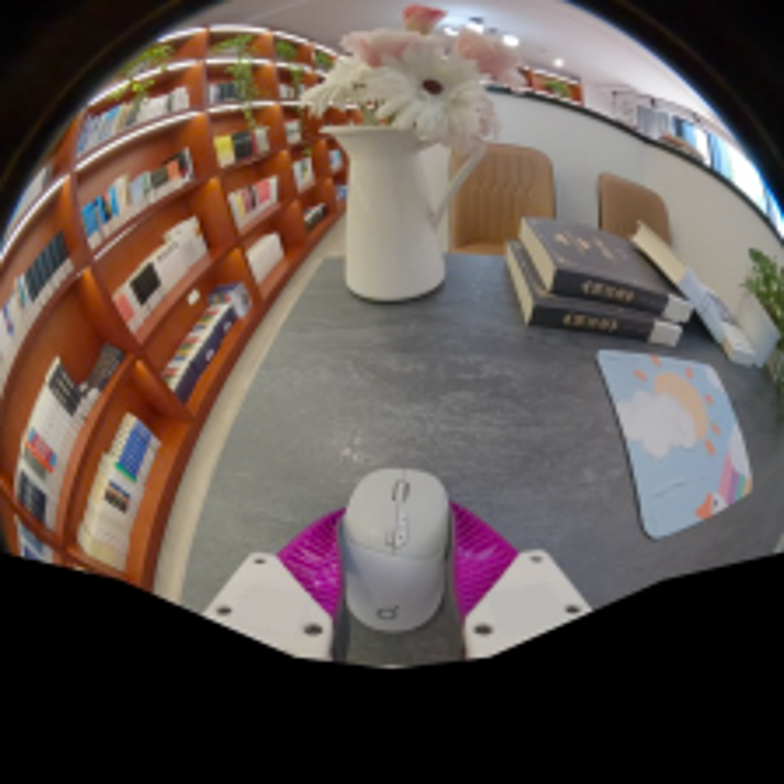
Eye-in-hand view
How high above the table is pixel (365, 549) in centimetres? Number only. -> 7.4
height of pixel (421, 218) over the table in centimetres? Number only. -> 9.2
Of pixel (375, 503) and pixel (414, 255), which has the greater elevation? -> pixel (375, 503)
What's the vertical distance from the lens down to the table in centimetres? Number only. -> 20.3
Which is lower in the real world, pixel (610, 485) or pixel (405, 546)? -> pixel (610, 485)
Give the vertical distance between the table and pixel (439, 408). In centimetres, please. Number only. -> 0.0
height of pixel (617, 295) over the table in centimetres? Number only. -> 4.5
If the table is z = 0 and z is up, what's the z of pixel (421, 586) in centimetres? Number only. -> 5.8
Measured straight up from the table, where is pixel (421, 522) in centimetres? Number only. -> 7.3
